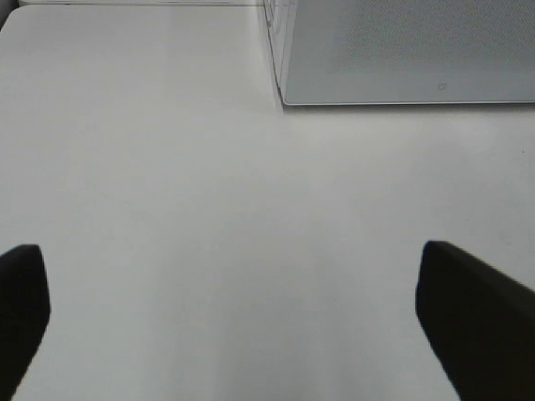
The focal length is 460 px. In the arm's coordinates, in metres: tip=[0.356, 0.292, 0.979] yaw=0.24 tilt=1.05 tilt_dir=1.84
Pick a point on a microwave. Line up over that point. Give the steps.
Microwave: pixel (369, 26)
Spot straight below the gripper: below the image
Offset right in the image ≈ 0.127 m
Offset up in the image ≈ 0.325 m
Image right, in the arm's axes = (cos(yaw), sin(yaw)) = (cos(0.24), sin(0.24)) = (0.971, 0.238)
Image up, in the arm's axes = (-sin(yaw), cos(yaw)) = (-0.238, 0.971)
Move = offset right × image right + offset up × image up = 0.127 × (0.971, 0.238) + 0.325 × (-0.238, 0.971) = (0.046, 0.346) m
Target = tip + move = (0.356, 0.292) + (0.046, 0.346) = (0.402, 0.638) m
Distance to move = √(0.046² + 0.346²) = 0.349 m
Lined up before moving (within 0.02 m)? 0.349 ≥ 0.02, so no
